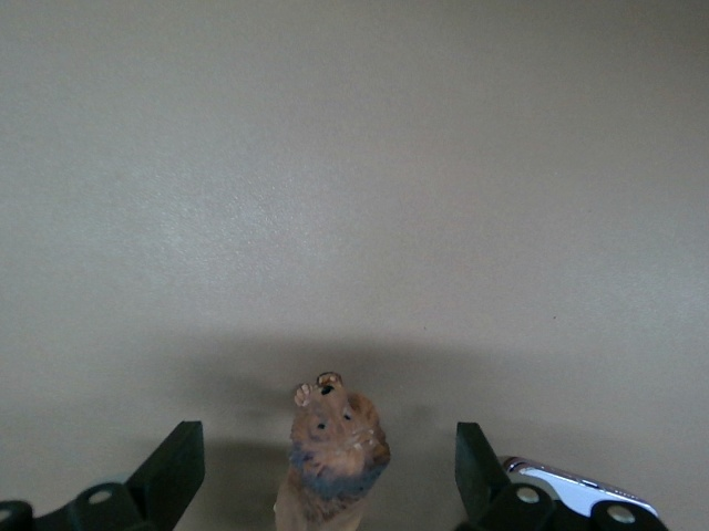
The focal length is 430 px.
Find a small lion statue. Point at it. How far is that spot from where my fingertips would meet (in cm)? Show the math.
Where the fingertips would meet: pixel (331, 432), depth: about 16.4 cm
Small lion statue: pixel (328, 454), depth: about 12.6 cm
Forward = object depth - fingertip depth = 12.6 - 16.4 = -3.8 cm
Right of the fingertips: about 0.2 cm
Down from the fingertips: about -0.8 cm
Straight-line distance = sqrt(forward^2 + right^2 + down^2) = sqrt((-3.8)^2 + 0.2^2 + (-0.8)^2) = 3.9 cm
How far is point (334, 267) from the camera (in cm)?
20.2
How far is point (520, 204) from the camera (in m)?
0.22
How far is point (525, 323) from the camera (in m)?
0.21
